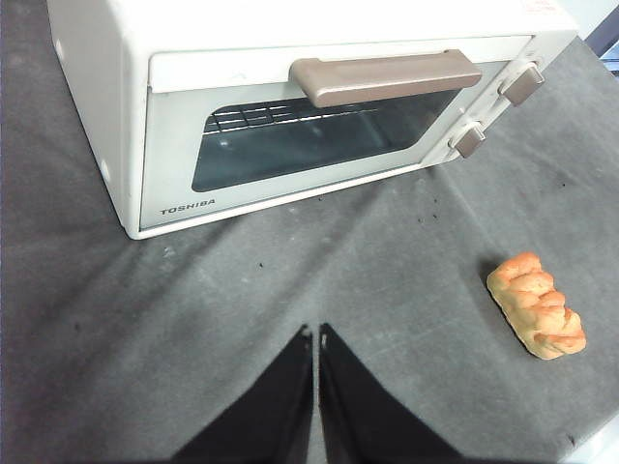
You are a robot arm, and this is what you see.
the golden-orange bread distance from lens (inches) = 16.0
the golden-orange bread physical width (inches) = 2.2
